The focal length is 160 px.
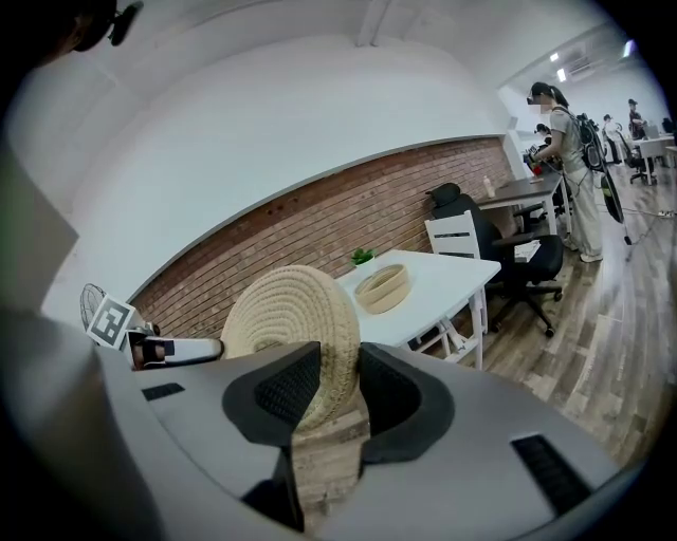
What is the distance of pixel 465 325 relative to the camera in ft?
3.465

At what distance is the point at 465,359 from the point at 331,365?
121.8 centimetres

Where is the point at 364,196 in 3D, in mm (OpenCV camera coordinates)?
(184, -540, 1137)

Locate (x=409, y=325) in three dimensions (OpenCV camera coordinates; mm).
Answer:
(181, 152, 381)

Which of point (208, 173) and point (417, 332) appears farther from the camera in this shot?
point (208, 173)

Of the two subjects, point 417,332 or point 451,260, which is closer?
point 417,332

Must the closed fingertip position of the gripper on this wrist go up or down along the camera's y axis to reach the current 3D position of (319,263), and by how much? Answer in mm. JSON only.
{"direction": "up", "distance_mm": 81}

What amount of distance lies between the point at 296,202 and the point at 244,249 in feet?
1.650

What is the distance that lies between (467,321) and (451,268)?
97.4cm

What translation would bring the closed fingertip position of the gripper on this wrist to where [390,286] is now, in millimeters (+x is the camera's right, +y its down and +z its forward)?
(171, 9, 392)

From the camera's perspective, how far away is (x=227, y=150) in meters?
0.799

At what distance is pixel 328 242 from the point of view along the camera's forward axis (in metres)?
1.129

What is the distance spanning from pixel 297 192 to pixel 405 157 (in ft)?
3.143

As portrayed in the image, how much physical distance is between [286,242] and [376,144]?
965 millimetres

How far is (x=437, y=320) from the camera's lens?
0.359 meters

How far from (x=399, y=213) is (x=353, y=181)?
439 mm

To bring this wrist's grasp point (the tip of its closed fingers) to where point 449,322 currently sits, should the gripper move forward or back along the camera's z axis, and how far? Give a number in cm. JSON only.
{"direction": "forward", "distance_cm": 36.8}

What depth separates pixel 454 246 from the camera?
0.908 meters

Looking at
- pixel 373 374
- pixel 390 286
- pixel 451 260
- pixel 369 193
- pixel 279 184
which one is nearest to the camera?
pixel 373 374

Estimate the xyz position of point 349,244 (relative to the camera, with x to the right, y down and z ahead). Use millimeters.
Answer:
(71, -168, 1155)

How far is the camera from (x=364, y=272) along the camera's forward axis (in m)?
0.819

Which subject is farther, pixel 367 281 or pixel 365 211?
pixel 365 211

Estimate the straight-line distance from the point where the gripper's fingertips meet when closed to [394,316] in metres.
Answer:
0.395

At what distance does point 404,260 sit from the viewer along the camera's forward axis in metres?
0.834

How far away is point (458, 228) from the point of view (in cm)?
81.3

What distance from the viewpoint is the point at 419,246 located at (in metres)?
1.251

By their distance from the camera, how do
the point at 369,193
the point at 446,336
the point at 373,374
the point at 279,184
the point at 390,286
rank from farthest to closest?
the point at 369,193 → the point at 279,184 → the point at 446,336 → the point at 390,286 → the point at 373,374
